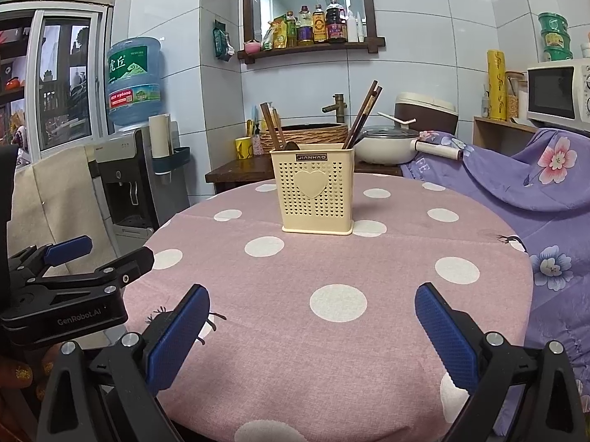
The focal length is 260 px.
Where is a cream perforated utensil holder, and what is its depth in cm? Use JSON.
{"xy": [314, 176], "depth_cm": 42.8}
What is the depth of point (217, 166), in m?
1.12
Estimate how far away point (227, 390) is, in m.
0.19
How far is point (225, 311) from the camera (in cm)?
29.2
